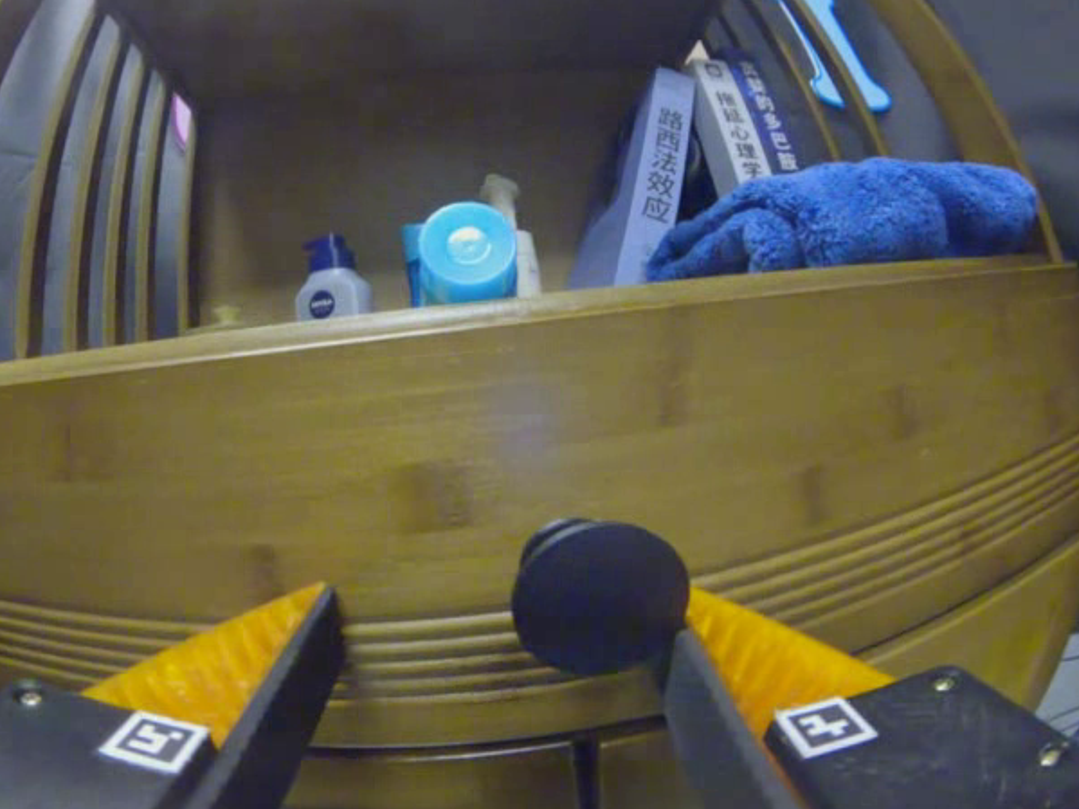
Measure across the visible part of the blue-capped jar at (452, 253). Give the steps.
Actual size: about 3.0 cm
Opposite edges: (417, 253), (516, 253)
Apparent size = 516 - 417 = 99 px
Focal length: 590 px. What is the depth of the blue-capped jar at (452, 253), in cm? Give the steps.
Distance from the camera = focal length * actual size / apparent size = 590 * 3.0 / 99 = 17.9 cm
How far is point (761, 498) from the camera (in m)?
0.154
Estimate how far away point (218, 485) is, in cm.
14.8
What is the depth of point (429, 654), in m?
0.143
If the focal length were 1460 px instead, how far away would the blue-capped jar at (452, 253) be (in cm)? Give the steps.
Distance from the camera = focal length * actual size / apparent size = 1460 * 3.0 / 99 = 44.2 cm
